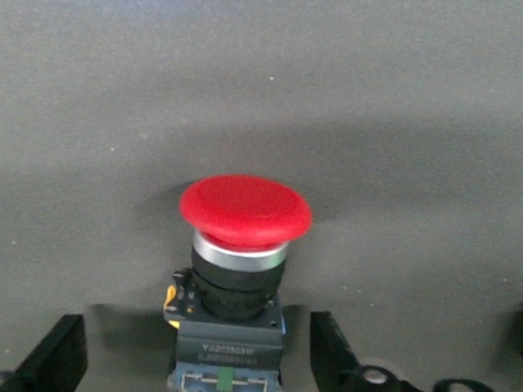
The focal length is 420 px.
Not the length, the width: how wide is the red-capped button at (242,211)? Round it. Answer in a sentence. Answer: Side to side, the width of the red-capped button at (242,211) is about 4 cm.
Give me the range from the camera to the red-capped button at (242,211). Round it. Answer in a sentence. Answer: From the lens, the red-capped button at (242,211) is about 12 cm away.
